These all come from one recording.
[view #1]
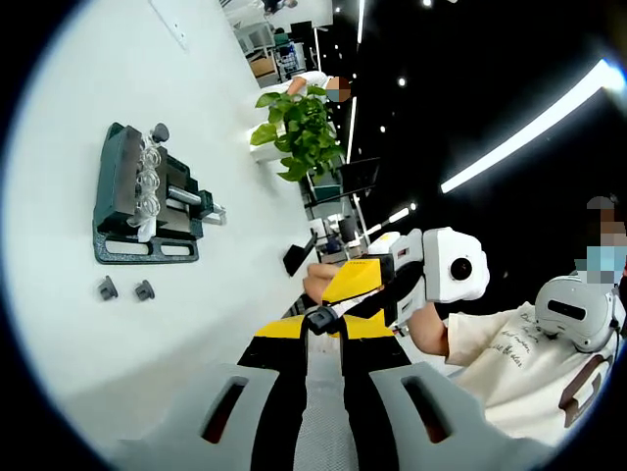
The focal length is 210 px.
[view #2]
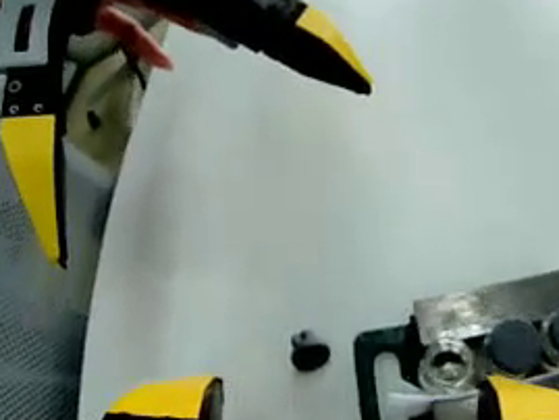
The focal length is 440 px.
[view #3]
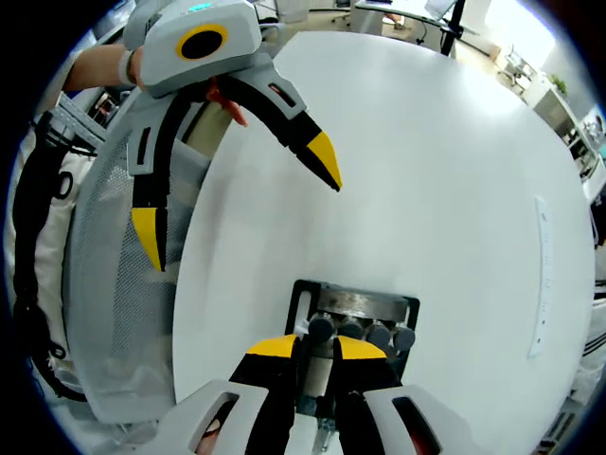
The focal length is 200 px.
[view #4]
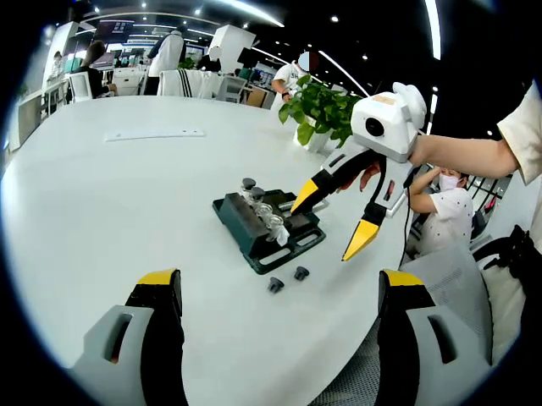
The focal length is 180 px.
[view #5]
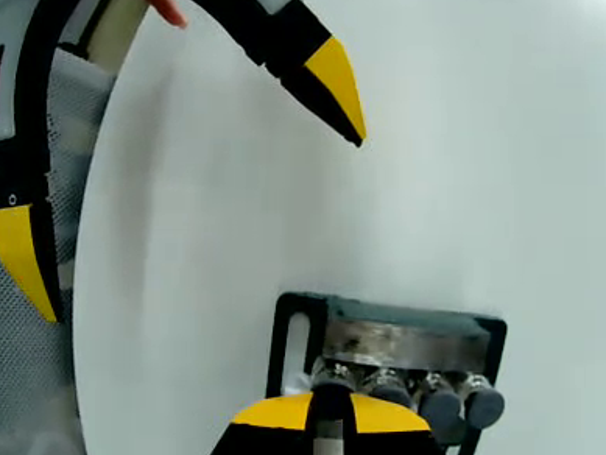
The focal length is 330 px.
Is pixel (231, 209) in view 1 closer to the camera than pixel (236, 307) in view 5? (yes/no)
No.
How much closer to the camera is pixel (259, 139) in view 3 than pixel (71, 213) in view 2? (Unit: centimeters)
4.4
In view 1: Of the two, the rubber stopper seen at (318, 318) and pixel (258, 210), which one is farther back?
pixel (258, 210)
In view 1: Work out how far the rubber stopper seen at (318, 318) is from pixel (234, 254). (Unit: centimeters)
30.4
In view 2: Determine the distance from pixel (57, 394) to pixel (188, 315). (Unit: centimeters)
11.5
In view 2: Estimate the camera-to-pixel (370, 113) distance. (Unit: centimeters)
27.7
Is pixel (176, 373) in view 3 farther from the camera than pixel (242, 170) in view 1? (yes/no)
No.
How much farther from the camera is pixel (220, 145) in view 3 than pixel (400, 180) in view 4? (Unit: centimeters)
9.2
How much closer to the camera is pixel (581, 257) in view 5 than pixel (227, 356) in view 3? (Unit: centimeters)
3.6
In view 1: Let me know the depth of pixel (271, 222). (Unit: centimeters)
69.1
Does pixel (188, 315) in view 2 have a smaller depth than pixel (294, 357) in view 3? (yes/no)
No.
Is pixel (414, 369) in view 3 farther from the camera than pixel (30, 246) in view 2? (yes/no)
No.
